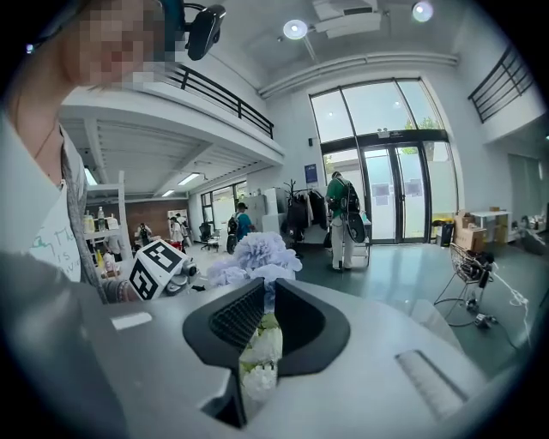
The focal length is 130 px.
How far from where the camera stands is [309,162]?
3019 millimetres

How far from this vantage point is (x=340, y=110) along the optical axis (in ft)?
8.55

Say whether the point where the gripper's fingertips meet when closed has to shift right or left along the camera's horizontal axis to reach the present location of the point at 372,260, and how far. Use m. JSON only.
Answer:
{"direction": "right", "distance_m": 1.892}

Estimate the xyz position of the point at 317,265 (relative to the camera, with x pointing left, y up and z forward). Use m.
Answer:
(-0.855, -0.932, 2.275)

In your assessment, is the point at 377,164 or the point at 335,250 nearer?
the point at 335,250

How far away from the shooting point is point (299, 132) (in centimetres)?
305.4

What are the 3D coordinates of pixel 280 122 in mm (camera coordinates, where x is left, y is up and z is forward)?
(-253, 2703, 3273)

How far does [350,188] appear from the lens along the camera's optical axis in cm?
172.7

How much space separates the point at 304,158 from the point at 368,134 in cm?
172.1

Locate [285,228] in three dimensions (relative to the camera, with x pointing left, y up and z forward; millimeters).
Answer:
(-325, -318, 3215)

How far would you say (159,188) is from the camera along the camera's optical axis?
12.260 feet

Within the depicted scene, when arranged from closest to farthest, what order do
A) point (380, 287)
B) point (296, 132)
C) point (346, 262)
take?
point (380, 287), point (346, 262), point (296, 132)

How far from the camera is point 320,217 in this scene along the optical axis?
2732 mm

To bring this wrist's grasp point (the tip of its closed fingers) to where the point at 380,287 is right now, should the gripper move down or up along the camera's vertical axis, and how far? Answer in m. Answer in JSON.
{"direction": "down", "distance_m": 0.903}

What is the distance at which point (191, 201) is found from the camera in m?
5.17

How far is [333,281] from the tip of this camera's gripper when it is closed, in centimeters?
205.7

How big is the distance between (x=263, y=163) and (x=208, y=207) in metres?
3.11

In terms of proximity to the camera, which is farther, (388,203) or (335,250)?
(388,203)

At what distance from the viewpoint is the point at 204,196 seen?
5.09 m

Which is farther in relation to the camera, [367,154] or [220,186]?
[220,186]

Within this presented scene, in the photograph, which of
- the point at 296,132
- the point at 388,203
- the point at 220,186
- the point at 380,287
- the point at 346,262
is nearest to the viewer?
the point at 380,287

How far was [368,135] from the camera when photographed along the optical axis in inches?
93.91

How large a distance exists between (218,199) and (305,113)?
4323 mm

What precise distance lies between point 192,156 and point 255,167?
6.018 feet

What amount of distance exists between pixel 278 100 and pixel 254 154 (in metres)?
2.42

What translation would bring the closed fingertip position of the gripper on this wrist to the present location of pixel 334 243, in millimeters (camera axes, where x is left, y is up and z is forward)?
(-1011, -385, 1831)

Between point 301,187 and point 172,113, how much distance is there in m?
2.89
